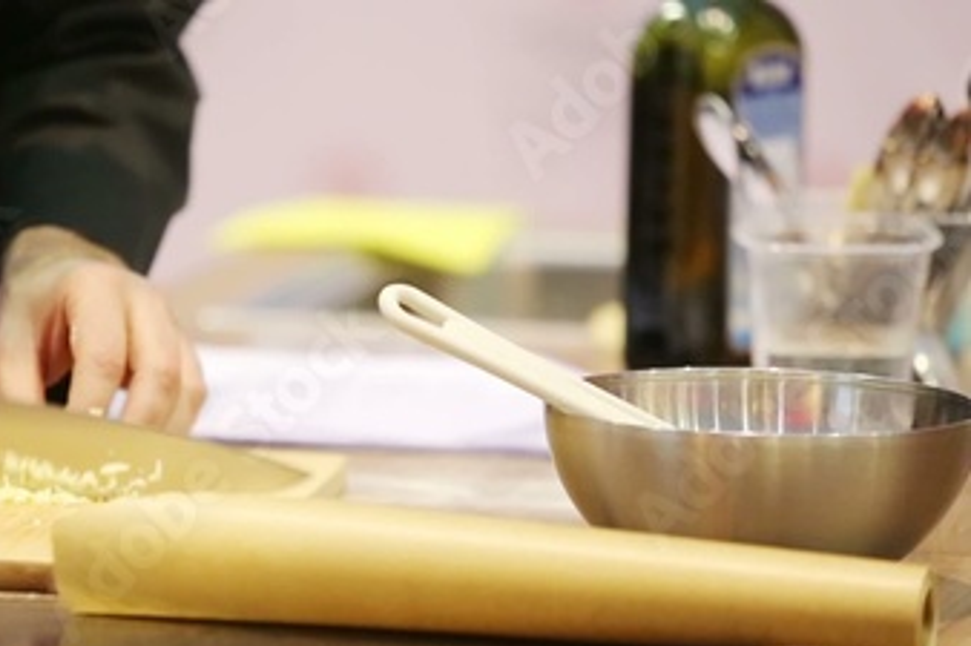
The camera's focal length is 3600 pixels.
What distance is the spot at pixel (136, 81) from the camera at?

Approx. 7.4 ft

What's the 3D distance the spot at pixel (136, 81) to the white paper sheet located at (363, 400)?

Approx. 0.9 ft

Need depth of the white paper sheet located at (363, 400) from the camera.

Approx. 7.2 ft

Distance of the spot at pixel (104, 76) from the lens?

Approx. 7.4 ft

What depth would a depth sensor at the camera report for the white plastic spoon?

Approx. 5.3 ft

